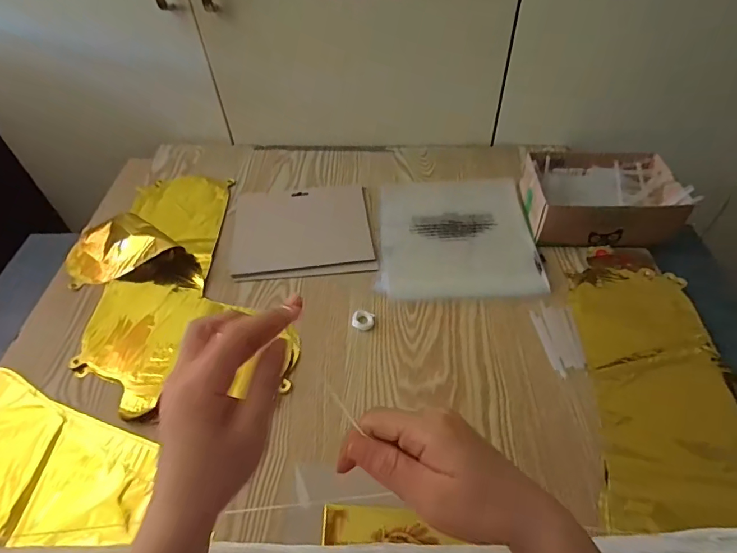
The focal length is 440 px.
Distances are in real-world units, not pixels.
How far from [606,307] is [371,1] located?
1.782 ft

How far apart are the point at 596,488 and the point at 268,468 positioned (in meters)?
0.30

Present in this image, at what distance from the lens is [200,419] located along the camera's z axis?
0.770 feet

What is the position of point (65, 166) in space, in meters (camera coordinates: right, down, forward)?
(-0.805, -0.292, 1.173)

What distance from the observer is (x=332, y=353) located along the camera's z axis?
50.4cm

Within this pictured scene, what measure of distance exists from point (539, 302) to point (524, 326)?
0.141 ft

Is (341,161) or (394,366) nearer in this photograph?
(394,366)

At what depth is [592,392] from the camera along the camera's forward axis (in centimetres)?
46.3

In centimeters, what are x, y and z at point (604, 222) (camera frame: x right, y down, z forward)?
(31.2, -7.1, 58.1)

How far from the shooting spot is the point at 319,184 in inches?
28.32

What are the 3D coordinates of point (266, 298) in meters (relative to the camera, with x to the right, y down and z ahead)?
(-0.131, 0.028, 0.567)

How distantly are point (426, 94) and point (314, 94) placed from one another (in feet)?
0.62

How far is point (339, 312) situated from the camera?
1.777 ft

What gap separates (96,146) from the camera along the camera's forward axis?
4.038 feet

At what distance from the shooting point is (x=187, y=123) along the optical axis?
4.642 feet

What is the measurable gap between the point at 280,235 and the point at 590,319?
42.5 centimetres

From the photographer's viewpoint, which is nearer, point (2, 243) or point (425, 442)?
point (425, 442)

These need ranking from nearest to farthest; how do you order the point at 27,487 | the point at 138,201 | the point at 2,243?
1. the point at 27,487
2. the point at 138,201
3. the point at 2,243

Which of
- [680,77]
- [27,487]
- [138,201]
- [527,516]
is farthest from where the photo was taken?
[680,77]

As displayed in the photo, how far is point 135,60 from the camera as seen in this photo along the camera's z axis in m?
1.23

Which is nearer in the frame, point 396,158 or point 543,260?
point 543,260

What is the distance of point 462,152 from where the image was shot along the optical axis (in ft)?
2.52

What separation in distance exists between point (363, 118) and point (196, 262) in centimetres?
37.7
